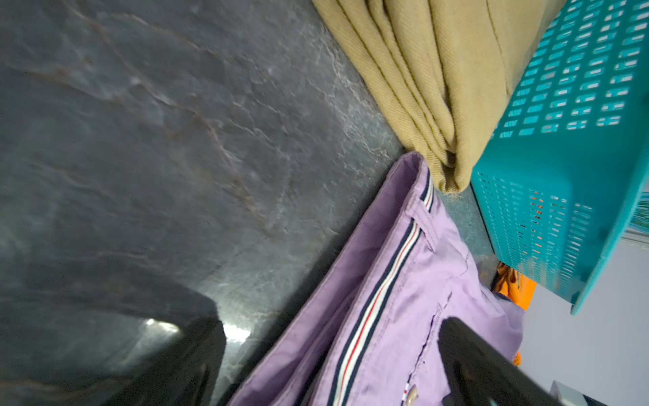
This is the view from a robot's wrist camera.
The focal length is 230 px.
**Question:** What distance separates point (181, 345) from the camera? (in centimeters) Format: JSON
**Answer:** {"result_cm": 7.4}

**Question:** Which has the larger depth value, point (587, 288) or point (229, 122)? Format: JSON
**Answer:** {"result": "point (587, 288)"}

**Question:** Estimate, in the real 3D scene, the distance from point (166, 37) to point (480, 98). (in centimeters) Format: JSON
**Answer:** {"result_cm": 17.2}

**Question:** At what distance from the camera does point (157, 165) appear? (in centimeters) Format: JSON
**Answer:** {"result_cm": 7.4}

**Question:** Looking at this photo, would you say point (166, 37) is nearer to the camera than point (480, 98)? Format: JSON
**Answer:** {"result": true}

**Question:** how far is point (157, 165) from point (284, 389) in real life
(in centimeters) Format: JSON
**Answer:** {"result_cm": 10.2}

**Question:** distance camera point (284, 389)
(in centimeters) Format: JSON
**Answer:** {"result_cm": 10.3}

